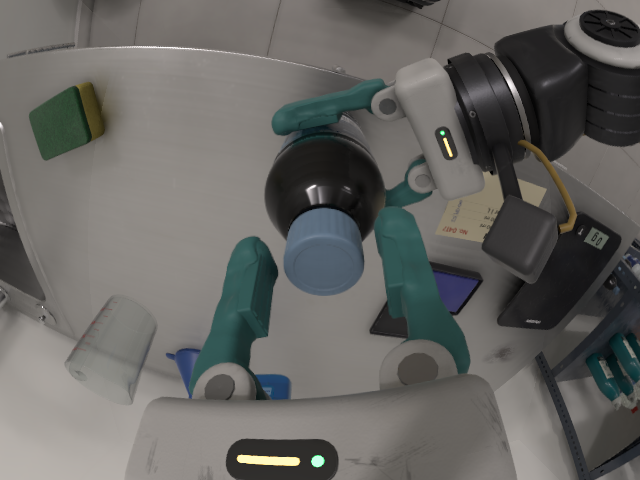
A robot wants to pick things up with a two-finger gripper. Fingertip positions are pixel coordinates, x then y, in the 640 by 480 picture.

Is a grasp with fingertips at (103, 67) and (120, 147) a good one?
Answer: No

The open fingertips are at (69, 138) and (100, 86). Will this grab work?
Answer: No

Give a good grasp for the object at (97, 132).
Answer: [[60, 85], [80, 154]]

